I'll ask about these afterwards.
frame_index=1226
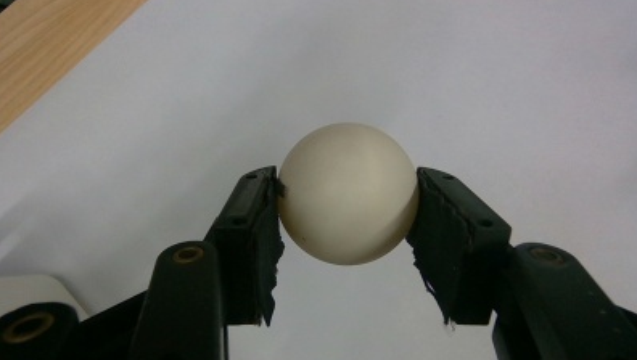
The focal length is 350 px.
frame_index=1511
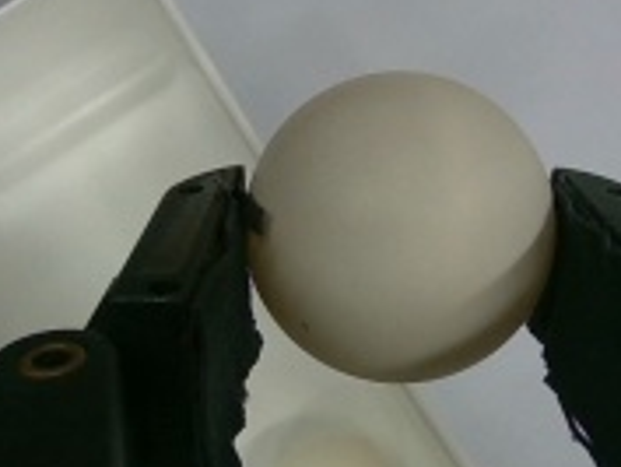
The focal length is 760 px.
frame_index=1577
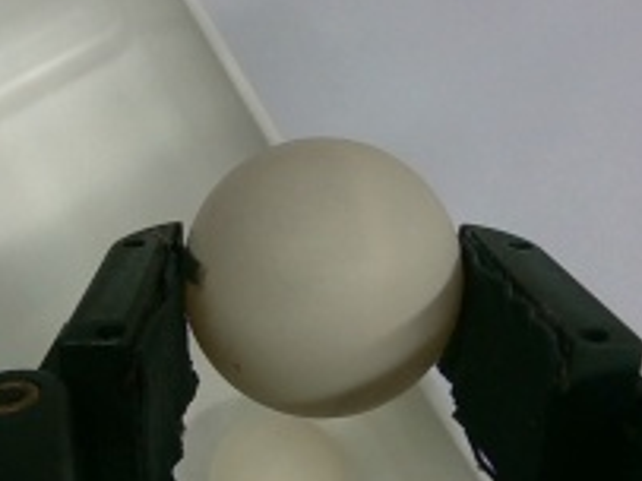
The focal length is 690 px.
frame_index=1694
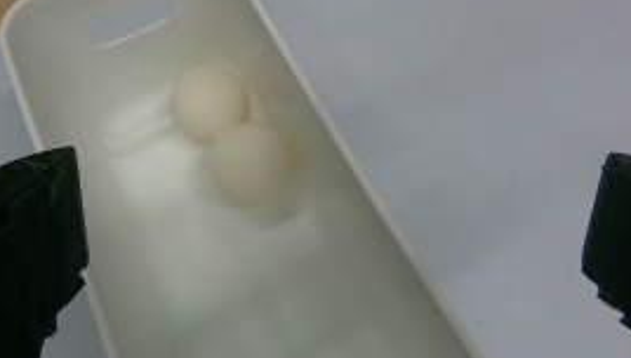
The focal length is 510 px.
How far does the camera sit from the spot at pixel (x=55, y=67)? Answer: Approximately 22.6 cm
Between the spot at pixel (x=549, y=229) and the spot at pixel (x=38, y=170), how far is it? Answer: Approximately 24.2 cm
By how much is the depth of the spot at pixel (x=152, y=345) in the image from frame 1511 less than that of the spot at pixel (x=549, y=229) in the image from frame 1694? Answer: 18.1 cm
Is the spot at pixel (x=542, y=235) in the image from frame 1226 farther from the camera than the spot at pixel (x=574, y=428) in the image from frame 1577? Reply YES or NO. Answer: YES
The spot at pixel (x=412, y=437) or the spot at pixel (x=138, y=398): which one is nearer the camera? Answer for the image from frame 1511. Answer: The spot at pixel (x=138, y=398)
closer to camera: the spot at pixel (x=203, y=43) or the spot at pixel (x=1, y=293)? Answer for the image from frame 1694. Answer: The spot at pixel (x=1, y=293)
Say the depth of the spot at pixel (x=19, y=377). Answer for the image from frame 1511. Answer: Approximately 6.9 cm
